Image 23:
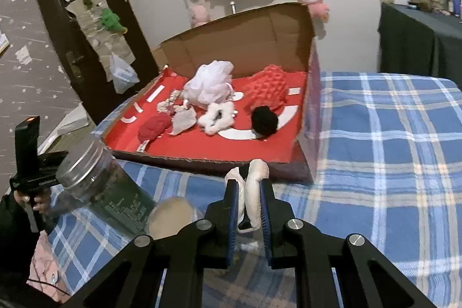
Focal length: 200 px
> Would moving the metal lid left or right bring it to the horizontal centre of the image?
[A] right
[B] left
[A]
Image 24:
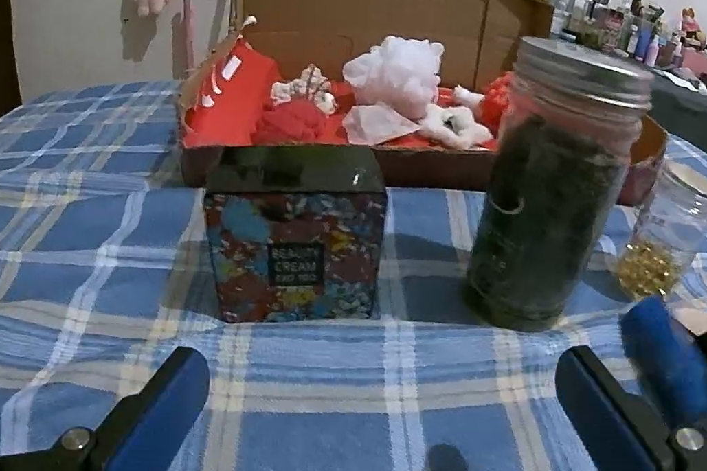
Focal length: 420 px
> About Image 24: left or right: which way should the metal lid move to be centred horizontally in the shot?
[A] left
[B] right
[A]
